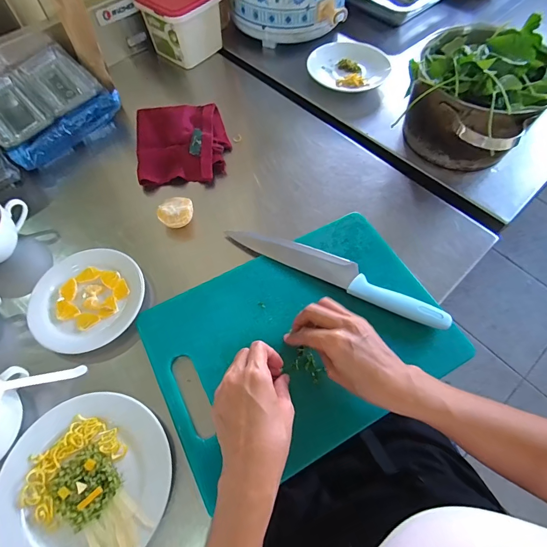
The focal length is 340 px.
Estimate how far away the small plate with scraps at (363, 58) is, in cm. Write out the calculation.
Edge pixels: (306, 66), (391, 66)
Physical span: about 16.0 cm
Span in the image = 391 - 306 = 85 px
Distance from the camera = focal length * physical span / span in the image = 340 * 16.0 / 85 = 64.0 cm
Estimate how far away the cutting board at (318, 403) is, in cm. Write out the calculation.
Edge pixels: (171, 420), (430, 294)
Physical span: about 35.5 cm
Span in the image = sqrt((430 - 171)^2 + (420 - 294)^2) = 288 px
Distance from the camera = focal length * physical span / span in the image = 340 * 35.5 / 288 = 41.9 cm
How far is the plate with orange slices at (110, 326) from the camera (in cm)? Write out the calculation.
Edge pixels: (29, 300), (143, 300)
Physical span: about 15.0 cm
Span in the image = 143 - 29 = 114 px
Distance from the camera = focal length * physical span / span in the image = 340 * 15.0 / 114 = 44.7 cm
